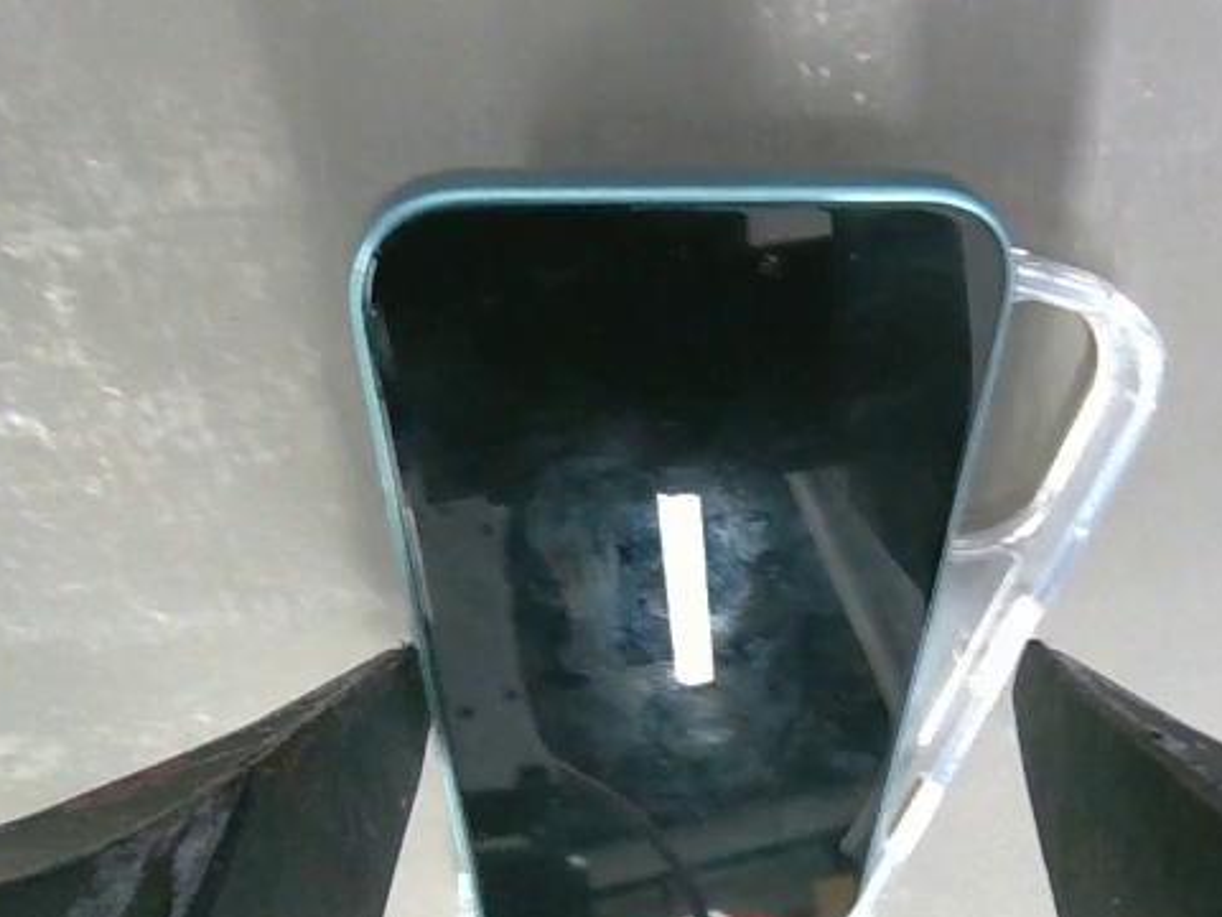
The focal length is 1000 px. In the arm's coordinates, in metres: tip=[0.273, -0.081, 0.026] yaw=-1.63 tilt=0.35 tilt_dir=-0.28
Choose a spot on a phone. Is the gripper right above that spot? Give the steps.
Phone: at (678, 406)
Where the gripper would land: (723, 671)
Gap right in the image ≈ -0.006 m
Gap up in the image ≈ 0.048 m
Image right, in the arm's axes = (cos(yaw), sin(yaw)) = (cos(-1.63), sin(-1.63)) = (-0.059, -0.998)
Image up, in the arm's axes = (-sin(yaw), cos(yaw)) = (0.998, -0.059)
Move = gap right * image right + gap up * image up = -0.006 * (-0.059, -0.998) + 0.048 * (0.998, -0.059) = (0.048, 0.003) m
Goal = tip + move = (0.273, -0.081) + (0.048, 0.003) = (0.321, -0.078) m
Length of the move = sqrt(0.048^2 + 0.003^2) = 0.048 m
Lined up (within 0.02 m)? 0.048 >= 0.02, so no
